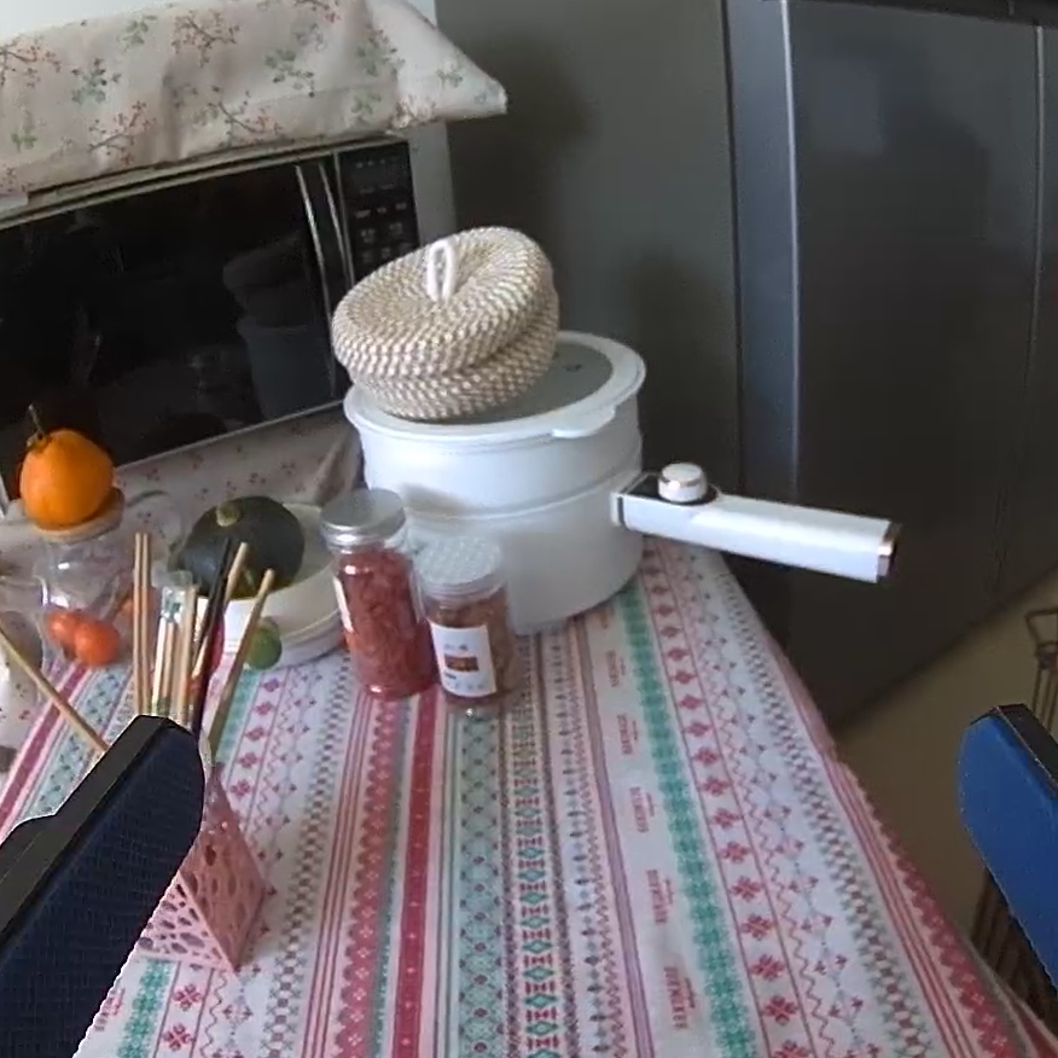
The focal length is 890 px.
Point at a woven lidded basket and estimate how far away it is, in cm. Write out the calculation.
Pixel: (452, 329)
Opposite edges: (352, 381), (554, 280)
Apparent size = √((554 − 352)² + (381 − 280)²) = 226 px
True size ≈ 16.3 cm
Depth = focal length × true size ÷ apparent size = 890 × 16.3 ÷ 226 = 64.2 cm
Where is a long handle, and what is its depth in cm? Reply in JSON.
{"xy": [782, 533], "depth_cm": 62.1}
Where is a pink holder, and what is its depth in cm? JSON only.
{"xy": [228, 878], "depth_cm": 42.3}
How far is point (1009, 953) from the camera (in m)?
0.502
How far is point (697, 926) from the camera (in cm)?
43.0
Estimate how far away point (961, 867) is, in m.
0.769
